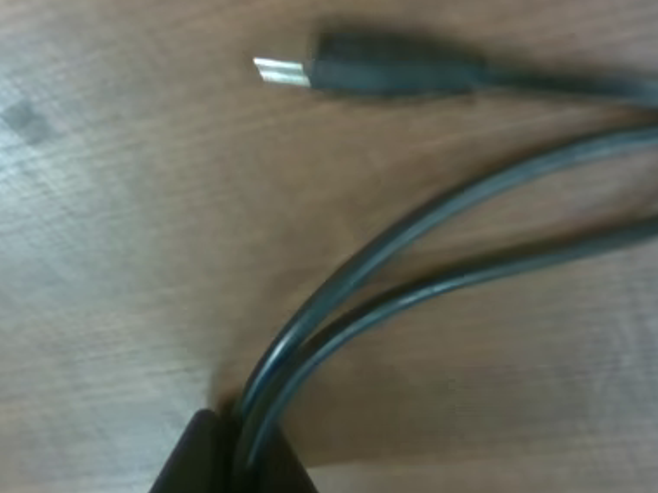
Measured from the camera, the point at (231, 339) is 9 centimeters away.
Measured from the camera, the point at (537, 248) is 9 centimeters away.
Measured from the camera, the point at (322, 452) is 10 centimeters away.
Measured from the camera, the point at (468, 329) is 9 centimeters away.
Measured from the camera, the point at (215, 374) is 10 centimeters away.
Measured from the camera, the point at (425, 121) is 8 centimeters away.
